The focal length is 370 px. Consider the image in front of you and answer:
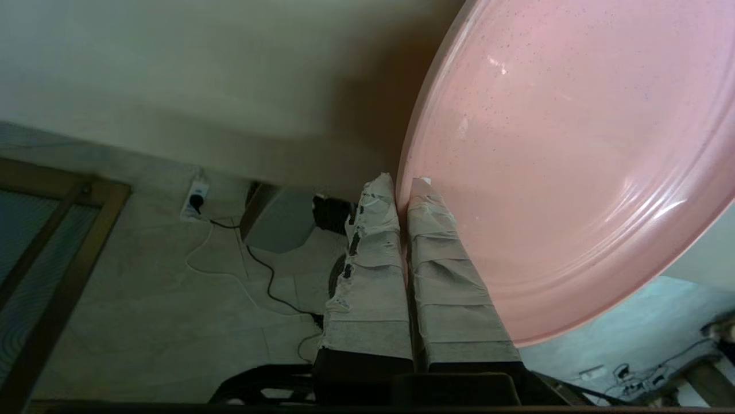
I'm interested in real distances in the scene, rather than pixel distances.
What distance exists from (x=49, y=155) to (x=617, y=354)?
3.306 meters

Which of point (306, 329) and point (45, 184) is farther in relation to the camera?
point (306, 329)

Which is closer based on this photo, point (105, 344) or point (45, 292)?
point (45, 292)

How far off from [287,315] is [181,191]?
30.00 inches

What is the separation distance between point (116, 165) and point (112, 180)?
6.3cm

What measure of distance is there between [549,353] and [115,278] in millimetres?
2505

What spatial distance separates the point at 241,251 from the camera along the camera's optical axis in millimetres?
1420

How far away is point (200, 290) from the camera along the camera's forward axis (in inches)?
59.89

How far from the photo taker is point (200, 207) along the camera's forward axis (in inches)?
48.29

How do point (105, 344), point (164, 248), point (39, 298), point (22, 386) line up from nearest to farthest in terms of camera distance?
point (22, 386), point (39, 298), point (164, 248), point (105, 344)

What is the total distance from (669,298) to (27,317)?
2.911m

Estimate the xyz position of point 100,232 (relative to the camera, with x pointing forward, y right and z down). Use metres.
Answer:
(1.011, -0.724, 0.052)

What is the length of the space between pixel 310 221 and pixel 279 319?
2.647 feet

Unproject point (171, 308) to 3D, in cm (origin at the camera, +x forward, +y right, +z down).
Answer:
(157.3, -82.4, 40.0)

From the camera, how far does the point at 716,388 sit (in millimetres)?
2676

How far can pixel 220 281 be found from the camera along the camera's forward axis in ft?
4.945

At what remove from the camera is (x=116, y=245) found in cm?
132.2

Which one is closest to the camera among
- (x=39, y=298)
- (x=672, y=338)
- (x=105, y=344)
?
(x=39, y=298)

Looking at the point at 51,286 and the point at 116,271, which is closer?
the point at 51,286

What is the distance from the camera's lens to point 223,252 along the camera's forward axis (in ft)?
4.621

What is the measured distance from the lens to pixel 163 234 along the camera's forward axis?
1318 mm

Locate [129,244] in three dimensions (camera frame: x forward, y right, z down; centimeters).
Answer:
(132.5, -84.6, 10.9)

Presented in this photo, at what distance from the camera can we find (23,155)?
1.068 meters
